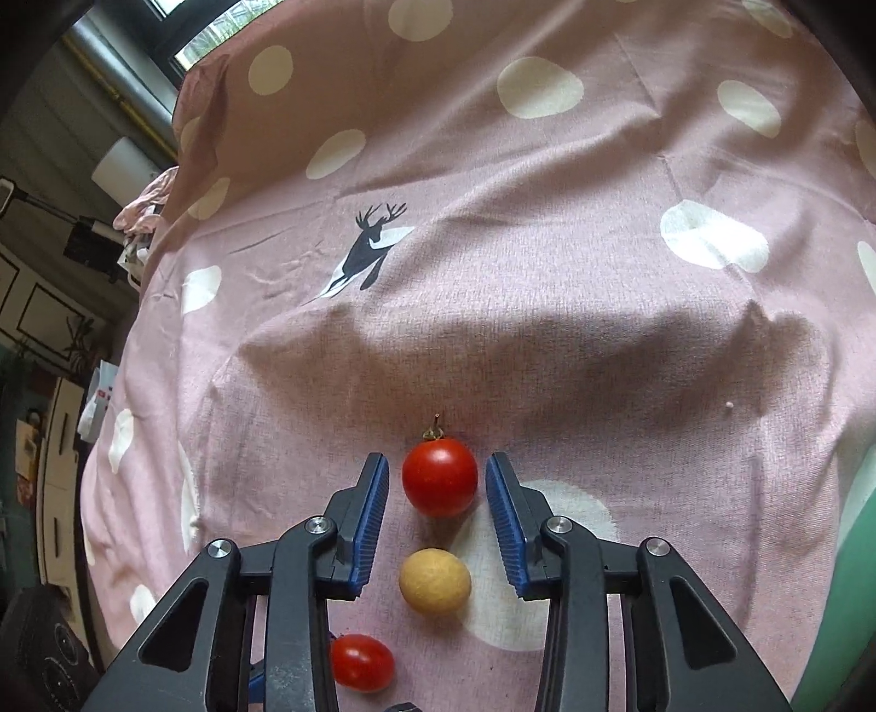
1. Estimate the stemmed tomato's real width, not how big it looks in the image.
Best guess: 2.8 centimetres.
